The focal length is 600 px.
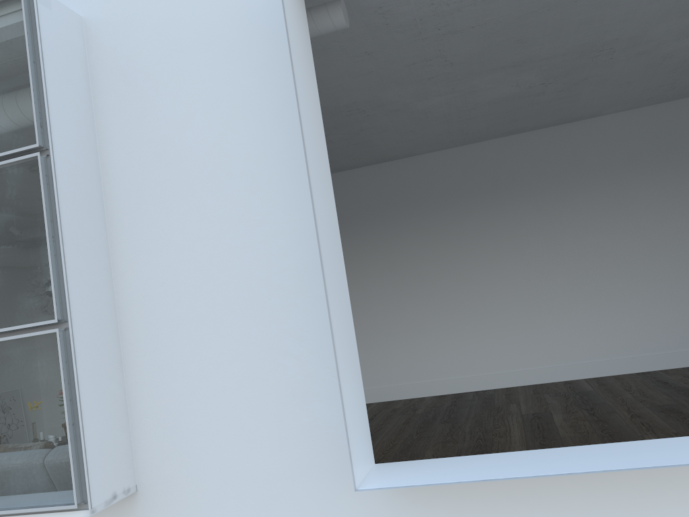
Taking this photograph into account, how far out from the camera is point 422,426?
606 centimetres

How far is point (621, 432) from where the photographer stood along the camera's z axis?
15.4 feet

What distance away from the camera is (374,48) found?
4613mm

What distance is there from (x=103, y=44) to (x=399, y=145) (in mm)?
4871

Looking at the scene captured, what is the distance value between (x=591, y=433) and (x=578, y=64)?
11.0ft

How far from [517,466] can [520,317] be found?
5.73m

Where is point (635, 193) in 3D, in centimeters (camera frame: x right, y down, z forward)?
(361, -81, 741)

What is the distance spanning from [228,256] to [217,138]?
0.56m

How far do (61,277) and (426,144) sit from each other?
603 centimetres

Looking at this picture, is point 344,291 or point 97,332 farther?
point 97,332

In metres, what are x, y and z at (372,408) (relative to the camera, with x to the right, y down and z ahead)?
(0.36, 1.92, 7.67)

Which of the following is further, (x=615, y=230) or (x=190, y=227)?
(x=615, y=230)

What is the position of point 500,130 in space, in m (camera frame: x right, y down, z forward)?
(1.98, -1.61, 7.54)

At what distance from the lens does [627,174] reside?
744 centimetres

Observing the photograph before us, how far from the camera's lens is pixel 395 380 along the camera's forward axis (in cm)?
805

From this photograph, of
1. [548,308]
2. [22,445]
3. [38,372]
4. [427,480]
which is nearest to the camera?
[427,480]

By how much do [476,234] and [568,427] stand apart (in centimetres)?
328

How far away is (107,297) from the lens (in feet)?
9.36

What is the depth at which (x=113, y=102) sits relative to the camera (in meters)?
2.97

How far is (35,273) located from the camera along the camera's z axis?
60.5ft

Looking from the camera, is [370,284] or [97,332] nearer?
[97,332]

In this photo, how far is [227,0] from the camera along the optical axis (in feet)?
9.30

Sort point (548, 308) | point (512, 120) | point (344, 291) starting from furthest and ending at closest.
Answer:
point (548, 308)
point (512, 120)
point (344, 291)
